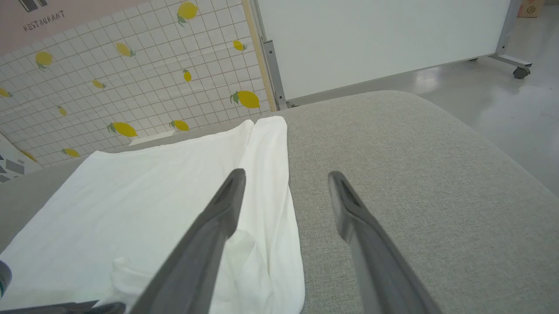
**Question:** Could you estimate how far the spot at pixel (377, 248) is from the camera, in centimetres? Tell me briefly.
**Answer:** The z-distance from the camera to the spot at pixel (377, 248) is 6.9cm.

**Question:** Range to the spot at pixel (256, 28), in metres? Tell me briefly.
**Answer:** The spot at pixel (256, 28) appears at a camera distance of 0.789m.

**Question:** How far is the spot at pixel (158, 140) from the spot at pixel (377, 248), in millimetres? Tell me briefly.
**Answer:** From the spot at pixel (158, 140) to the spot at pixel (377, 248) it is 520mm.

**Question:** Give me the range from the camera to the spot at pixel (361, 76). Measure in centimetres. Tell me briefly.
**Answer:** The camera is separated from the spot at pixel (361, 76) by 109.7cm.

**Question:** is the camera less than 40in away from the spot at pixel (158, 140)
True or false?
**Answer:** true

